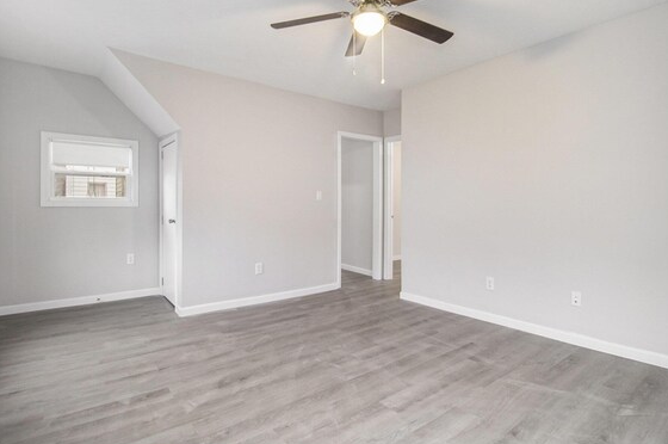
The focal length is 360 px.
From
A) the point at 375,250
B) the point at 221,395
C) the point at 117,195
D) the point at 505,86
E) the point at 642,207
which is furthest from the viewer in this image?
the point at 375,250

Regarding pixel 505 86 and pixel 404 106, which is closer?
pixel 505 86

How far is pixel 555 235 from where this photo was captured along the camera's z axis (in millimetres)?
3132

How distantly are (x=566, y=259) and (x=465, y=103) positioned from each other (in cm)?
175

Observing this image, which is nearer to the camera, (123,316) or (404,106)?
(123,316)

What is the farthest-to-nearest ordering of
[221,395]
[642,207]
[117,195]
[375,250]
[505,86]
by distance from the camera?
[375,250] → [117,195] → [505,86] → [642,207] → [221,395]

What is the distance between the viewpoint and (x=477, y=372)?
253 centimetres

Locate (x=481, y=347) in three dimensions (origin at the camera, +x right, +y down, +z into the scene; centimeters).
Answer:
(118, 101, 296)

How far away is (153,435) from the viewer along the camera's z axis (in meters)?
1.80

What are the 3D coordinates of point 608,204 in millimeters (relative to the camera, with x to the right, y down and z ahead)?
(2103, -136, 2838)

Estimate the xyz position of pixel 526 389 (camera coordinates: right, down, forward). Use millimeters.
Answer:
(1201, 1046, 2321)

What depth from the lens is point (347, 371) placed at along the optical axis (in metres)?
2.51

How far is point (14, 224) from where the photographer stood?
3546mm

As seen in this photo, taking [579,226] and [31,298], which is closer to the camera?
[579,226]

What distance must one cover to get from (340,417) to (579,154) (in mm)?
2700

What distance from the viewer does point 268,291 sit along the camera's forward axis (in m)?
4.28

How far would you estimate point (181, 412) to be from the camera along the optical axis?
2000 millimetres

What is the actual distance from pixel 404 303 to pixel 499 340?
1244 mm

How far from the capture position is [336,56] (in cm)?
334

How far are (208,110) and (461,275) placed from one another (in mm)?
3173

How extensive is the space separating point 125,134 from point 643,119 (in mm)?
4903

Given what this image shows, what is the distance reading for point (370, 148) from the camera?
5641mm

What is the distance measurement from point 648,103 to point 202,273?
406cm
